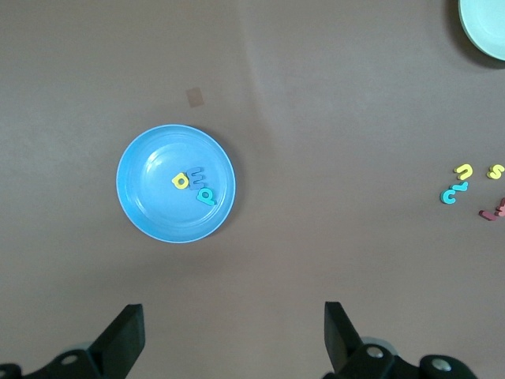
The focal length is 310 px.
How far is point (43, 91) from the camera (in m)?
0.506
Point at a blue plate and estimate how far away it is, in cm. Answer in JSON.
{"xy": [169, 213], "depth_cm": 53.3}
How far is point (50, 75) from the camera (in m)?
0.502
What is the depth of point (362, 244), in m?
0.545
